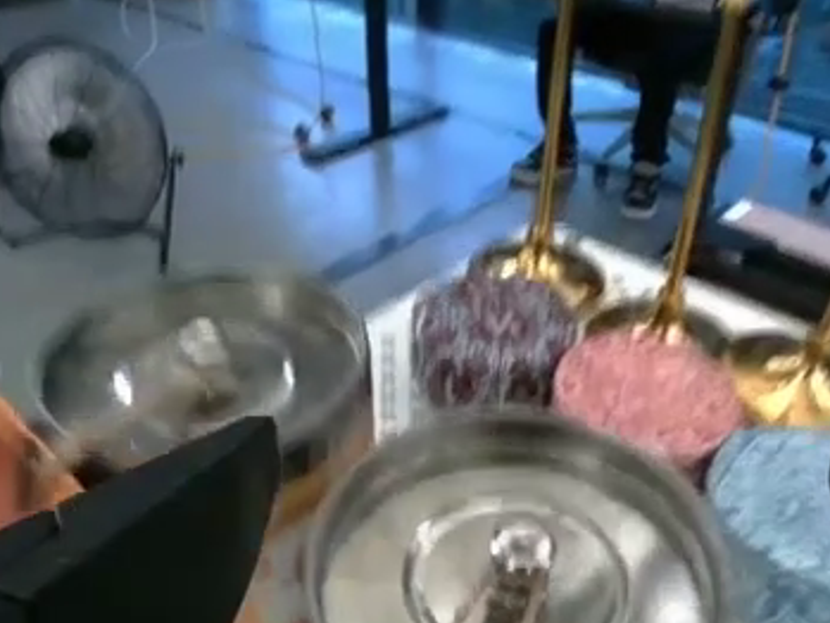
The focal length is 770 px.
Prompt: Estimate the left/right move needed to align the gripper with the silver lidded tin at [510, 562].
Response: 0.4cm left.

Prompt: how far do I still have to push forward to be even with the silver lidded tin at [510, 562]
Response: 4.7cm.

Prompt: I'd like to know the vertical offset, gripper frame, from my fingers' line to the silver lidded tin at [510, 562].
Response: 5.4cm down.

